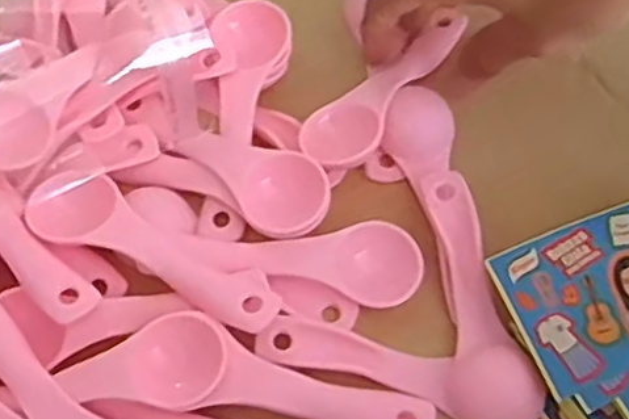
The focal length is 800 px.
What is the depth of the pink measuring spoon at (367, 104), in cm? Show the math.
Edges: (301, 150), (466, 29)
True size across the view ≈ 9.2 cm
Size in the image = sqrt((466 - 301)^2 + (150 - 29)^2) = 205 px
Depth = focal length * true size / size in the image = 800 * 9.2 / 205 = 35.9 cm
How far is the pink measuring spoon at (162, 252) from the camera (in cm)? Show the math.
Edges: (35, 189), (280, 302)
True size across the view ≈ 10.7 cm
Size in the image = sqrt((280 - 35)^2 + (302 - 189)^2) = 270 px
Depth = focal length * true size / size in the image = 800 * 10.7 / 270 = 31.7 cm
